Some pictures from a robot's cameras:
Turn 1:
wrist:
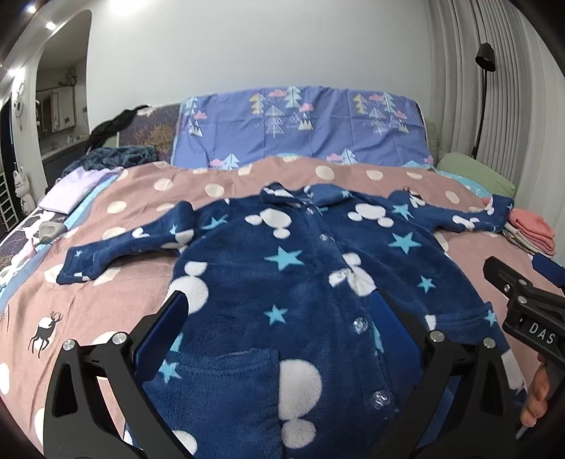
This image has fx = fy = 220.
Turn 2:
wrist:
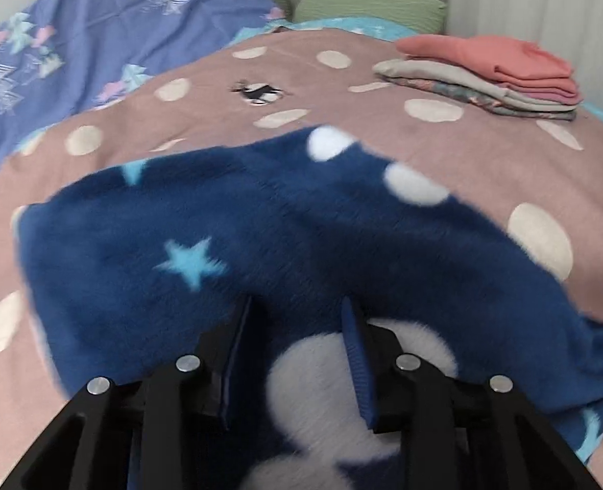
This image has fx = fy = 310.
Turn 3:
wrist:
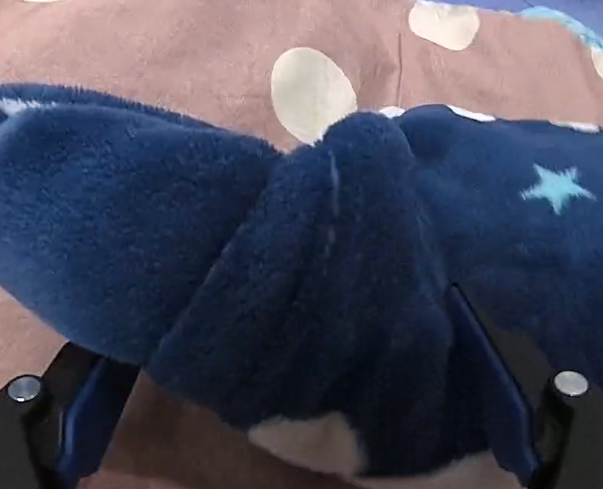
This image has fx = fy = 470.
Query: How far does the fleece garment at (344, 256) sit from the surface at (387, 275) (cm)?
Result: 1.1 cm
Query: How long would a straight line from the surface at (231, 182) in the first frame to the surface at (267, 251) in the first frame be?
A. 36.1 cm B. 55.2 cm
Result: B.
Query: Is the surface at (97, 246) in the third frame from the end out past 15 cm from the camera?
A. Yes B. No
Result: A.
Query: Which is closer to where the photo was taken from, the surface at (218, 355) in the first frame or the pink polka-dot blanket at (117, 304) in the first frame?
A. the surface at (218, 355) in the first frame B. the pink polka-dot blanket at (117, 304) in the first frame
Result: A.
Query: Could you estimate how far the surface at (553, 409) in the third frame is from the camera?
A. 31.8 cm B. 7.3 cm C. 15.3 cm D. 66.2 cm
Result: B.
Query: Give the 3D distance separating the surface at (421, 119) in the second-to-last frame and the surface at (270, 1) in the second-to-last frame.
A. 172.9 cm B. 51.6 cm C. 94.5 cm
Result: C.
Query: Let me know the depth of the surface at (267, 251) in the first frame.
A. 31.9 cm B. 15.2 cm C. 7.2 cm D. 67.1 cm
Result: A.
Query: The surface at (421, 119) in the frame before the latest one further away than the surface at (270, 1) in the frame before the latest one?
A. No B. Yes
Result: A.
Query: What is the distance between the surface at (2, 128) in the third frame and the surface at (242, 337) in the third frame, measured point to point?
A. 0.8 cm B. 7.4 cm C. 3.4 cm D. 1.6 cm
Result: B.
